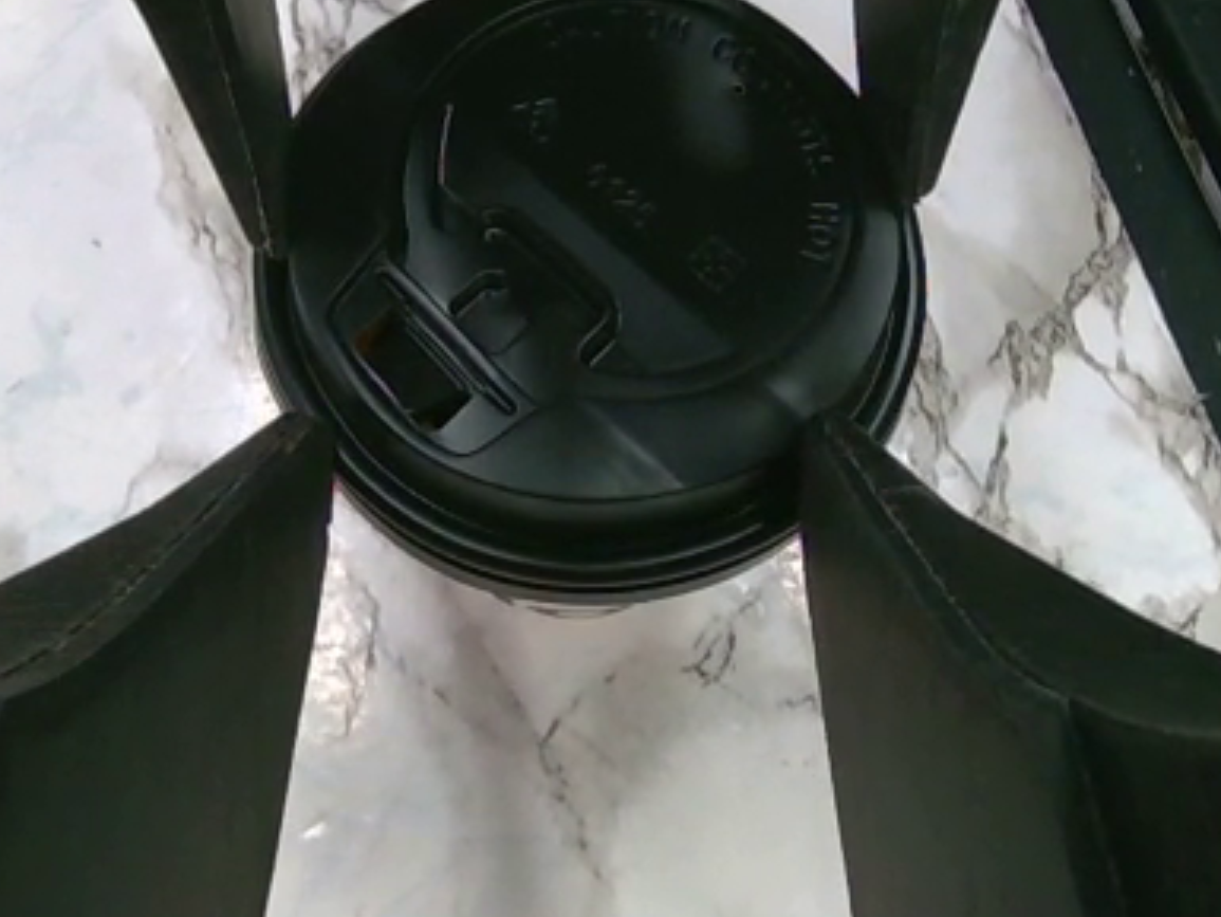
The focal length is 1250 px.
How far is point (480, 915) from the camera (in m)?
0.229
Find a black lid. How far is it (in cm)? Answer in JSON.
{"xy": [604, 245], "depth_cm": 15.3}
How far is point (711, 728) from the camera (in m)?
0.246
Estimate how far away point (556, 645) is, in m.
0.250
